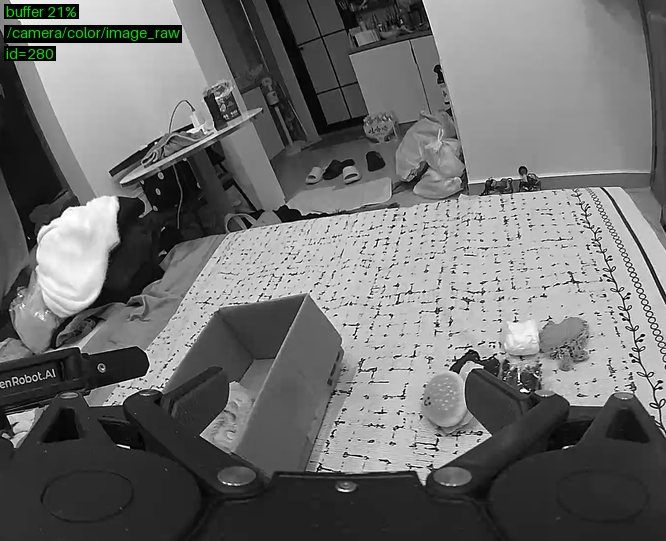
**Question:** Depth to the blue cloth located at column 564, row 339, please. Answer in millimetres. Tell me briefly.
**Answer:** The depth is 337 mm.

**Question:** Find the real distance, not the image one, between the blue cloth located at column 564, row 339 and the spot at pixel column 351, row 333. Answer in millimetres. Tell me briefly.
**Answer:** Around 274 mm, point to point.

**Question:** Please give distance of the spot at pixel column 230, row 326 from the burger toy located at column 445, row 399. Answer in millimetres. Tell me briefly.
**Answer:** ~288 mm

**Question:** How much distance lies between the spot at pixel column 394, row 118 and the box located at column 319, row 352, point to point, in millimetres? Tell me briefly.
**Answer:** Roughly 2593 mm in a straight line.

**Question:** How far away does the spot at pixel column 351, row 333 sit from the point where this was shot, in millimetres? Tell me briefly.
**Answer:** It's roughly 491 mm from the lens.

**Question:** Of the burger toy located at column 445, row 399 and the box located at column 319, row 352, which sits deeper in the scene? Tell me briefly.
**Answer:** The box, by depth.

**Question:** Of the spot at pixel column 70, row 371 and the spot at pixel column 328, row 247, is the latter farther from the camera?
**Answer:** yes

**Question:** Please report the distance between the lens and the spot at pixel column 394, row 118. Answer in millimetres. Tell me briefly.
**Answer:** Approximately 2602 mm.

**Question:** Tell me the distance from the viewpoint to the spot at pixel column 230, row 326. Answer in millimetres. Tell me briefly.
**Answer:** 470 mm or so.

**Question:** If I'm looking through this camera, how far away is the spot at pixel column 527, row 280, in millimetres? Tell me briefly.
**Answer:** I'd say 449 mm.

